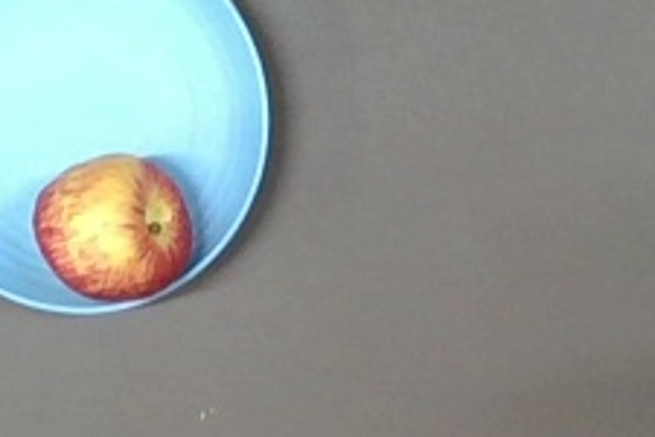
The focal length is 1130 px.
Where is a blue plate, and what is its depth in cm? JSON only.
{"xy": [71, 36], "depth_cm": 58.1}
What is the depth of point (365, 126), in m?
0.587
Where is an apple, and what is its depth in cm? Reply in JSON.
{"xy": [109, 217], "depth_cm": 53.7}
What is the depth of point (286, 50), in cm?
58.2
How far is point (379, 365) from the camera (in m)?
0.611
